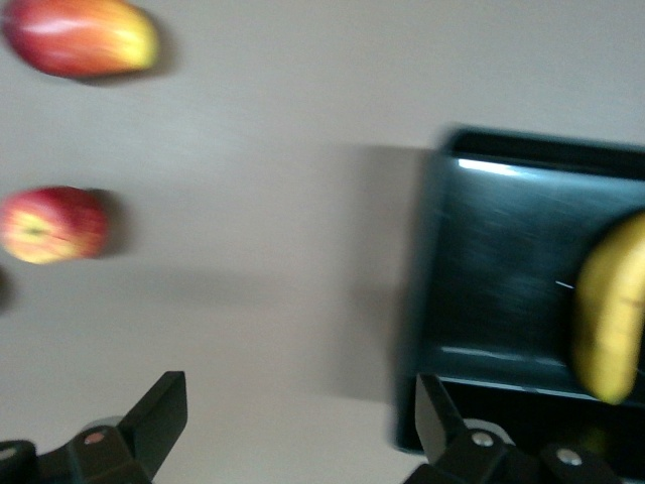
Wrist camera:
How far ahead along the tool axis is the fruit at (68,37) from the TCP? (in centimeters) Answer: 15.0 centimeters more.
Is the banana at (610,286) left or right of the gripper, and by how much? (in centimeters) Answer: About 25.0 centimeters to the right.
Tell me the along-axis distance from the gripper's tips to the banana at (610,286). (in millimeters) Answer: About 164 millimeters, forward only.
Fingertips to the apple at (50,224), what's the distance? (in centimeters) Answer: About 27.4 centimeters from the apple at (50,224).
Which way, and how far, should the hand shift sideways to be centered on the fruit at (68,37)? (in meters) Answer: My estimate is 0.187 meters to the left.
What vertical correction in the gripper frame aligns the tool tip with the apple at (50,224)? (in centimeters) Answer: The gripper should go 6.7 centimeters up.
